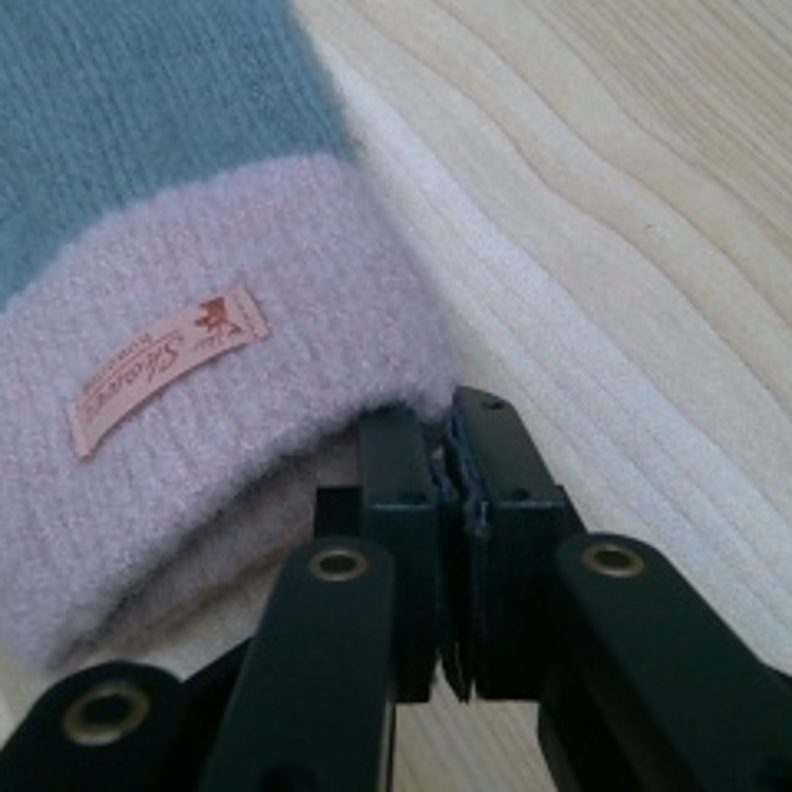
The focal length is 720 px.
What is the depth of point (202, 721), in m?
0.060
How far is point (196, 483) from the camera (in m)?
0.108
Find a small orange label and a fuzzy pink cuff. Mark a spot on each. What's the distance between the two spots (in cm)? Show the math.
Small orange label: at (169, 367), depth ~ 11.5 cm
Fuzzy pink cuff: at (169, 433), depth ~ 11.1 cm
Difference across the image ~ 1.0 cm
Depth difference = 11.5 - 11.1 = 0.4 cm
Total distance = sqrt(difference across the image**2 + depth difference**2) = sqrt(1.0**2 + 0.4**2) = 1.1 cm
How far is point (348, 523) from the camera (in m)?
0.085
